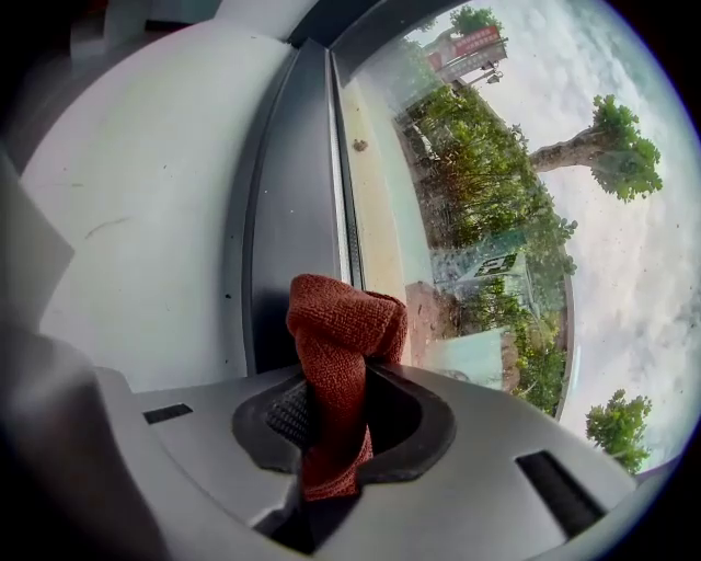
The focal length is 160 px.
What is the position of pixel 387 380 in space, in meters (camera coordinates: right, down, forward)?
(0.018, 0.051, 0.072)

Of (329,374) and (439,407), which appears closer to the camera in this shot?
(439,407)

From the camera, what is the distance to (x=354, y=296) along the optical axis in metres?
0.089

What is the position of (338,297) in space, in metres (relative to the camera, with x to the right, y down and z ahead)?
(-0.006, 0.012, 0.089)

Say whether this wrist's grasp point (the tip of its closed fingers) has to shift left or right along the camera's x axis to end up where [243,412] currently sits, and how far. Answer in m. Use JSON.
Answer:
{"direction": "left", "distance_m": 0.031}

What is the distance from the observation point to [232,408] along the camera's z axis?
0.142 feet

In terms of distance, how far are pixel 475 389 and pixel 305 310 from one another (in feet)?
0.281

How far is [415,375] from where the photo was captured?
7.1 centimetres

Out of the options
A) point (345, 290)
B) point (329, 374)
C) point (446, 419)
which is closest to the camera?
point (446, 419)

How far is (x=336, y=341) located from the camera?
0.079 m

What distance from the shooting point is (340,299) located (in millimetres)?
86

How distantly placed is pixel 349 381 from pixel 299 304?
0.048m

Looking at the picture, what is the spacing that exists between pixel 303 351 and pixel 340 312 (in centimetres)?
2.8

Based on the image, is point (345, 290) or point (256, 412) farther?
point (345, 290)

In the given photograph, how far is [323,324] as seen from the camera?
8.0 centimetres

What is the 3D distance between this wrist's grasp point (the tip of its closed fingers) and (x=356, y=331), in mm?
38

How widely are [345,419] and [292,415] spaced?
28 millimetres

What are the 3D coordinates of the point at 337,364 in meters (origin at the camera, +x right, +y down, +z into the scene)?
(-0.006, 0.044, 0.076)

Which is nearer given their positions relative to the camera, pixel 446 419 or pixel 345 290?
pixel 446 419

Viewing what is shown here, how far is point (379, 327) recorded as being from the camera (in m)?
0.080

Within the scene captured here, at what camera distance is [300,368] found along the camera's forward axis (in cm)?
8.3

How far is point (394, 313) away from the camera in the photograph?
0.083 metres

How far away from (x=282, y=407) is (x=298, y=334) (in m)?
0.037

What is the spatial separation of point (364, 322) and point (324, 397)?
4.3cm

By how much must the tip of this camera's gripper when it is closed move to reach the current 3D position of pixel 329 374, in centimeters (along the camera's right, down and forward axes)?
(-0.3, -0.5, -3.3)

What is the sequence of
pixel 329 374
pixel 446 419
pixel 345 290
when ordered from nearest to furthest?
pixel 446 419 → pixel 329 374 → pixel 345 290
